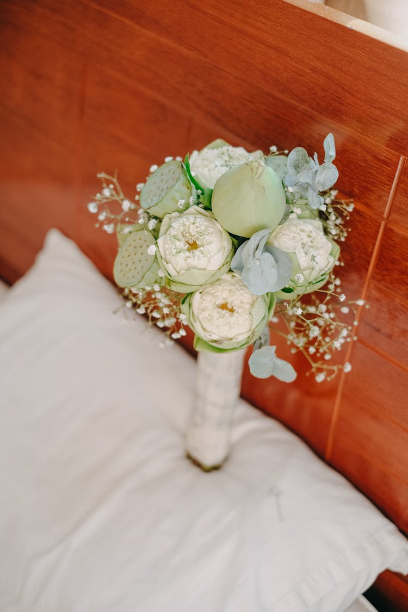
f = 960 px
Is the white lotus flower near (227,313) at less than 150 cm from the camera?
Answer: yes
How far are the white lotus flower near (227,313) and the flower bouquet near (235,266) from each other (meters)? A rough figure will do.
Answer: 0.04 m
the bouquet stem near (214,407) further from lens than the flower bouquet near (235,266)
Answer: yes
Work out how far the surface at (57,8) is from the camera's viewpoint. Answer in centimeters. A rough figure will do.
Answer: 112 cm
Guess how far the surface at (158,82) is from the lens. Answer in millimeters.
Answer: 1050 mm
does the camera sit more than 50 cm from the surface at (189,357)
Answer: yes
